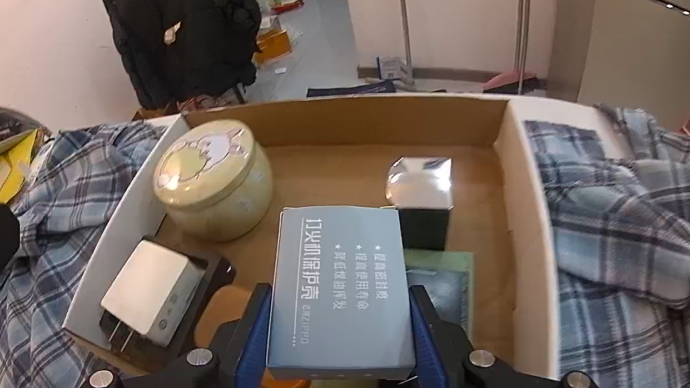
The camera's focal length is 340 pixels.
- What's the minimum gripper opening that fits around the grey box at column 338, row 321, in inches? Return JSON.
- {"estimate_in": 1.7}
- What distance is the grey box at column 338, row 321 from the camera at, in inches? Return JSON.
- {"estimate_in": 4.0}
